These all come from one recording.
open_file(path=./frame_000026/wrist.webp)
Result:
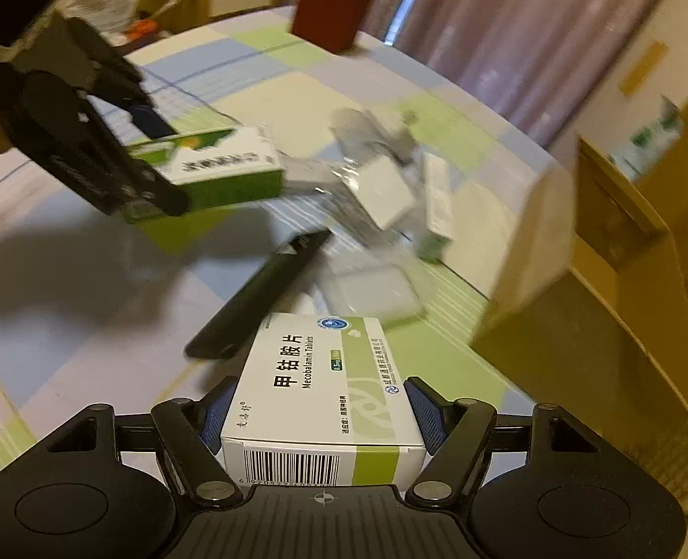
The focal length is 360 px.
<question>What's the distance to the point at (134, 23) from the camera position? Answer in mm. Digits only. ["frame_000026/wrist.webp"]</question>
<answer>839</answer>
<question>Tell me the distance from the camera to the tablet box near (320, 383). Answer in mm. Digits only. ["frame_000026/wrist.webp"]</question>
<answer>124</answer>
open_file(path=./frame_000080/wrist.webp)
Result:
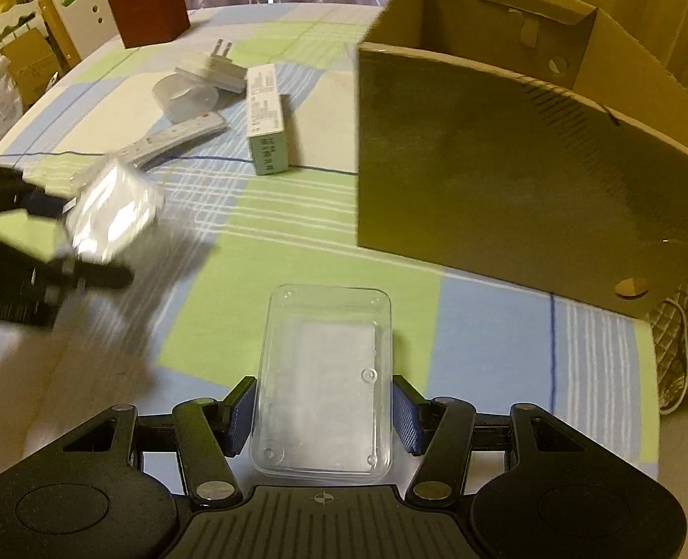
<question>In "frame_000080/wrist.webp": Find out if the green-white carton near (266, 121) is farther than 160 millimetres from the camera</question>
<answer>Yes.</answer>
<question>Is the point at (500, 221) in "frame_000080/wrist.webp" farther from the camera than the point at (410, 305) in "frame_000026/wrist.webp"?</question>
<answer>No.</answer>
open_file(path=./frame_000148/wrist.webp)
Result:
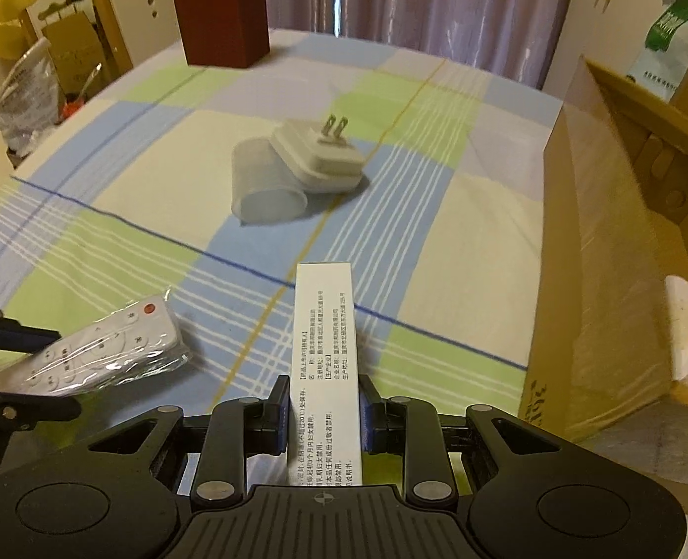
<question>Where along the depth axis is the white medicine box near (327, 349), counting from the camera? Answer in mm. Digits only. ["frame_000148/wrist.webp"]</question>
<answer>137</answer>
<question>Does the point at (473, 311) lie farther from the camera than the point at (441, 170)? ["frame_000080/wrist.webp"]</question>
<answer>Yes.</answer>
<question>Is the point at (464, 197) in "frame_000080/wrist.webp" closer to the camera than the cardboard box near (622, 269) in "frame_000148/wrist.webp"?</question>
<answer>No.</answer>
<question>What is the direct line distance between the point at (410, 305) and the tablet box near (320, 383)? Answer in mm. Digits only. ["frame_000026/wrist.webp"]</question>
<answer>210</answer>
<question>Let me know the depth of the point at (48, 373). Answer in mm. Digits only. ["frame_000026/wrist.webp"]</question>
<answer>190</answer>
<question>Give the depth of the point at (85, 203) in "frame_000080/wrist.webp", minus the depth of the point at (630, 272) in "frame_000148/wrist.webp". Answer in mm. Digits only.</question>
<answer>66</answer>
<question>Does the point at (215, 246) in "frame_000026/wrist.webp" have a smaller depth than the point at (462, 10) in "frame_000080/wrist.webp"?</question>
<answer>Yes.</answer>
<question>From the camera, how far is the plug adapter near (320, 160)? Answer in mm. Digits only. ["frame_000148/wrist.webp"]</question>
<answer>249</answer>
